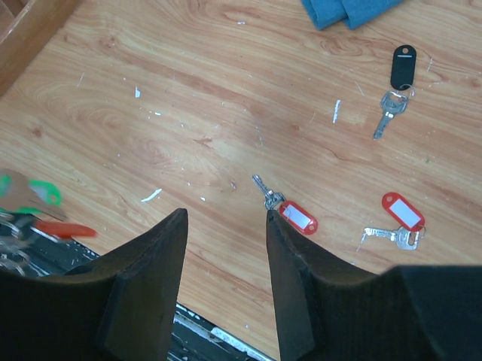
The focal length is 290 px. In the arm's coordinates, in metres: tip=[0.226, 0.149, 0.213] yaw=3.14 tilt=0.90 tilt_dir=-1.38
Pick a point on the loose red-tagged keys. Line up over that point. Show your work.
Loose red-tagged keys: pixel (296, 215)
Spot straight below the gripper: (273, 197)
Error right in the image ~ 0.026 m
Error up in the image ~ -0.020 m
Image right, in the arm's axes = (cos(yaw), sin(yaw)) = (cos(3.14), sin(3.14)) = (-1.000, 0.002)
Image up, in the arm's axes = (-sin(yaw), cos(yaw)) = (-0.002, -1.000)
Move = error right * image right + error up * image up = 0.026 * (-1.000, 0.002) + (-0.020) * (-0.002, -1.000) = (-0.026, 0.020) m
Target = tip + move = (0.226, 0.149) + (-0.026, 0.020) = (0.200, 0.169) m
Length of the move = sqrt((-0.026)**2 + 0.020**2) = 0.033 m
Lined up to begin with (within 0.02 m)? 0.033 >= 0.02, so no
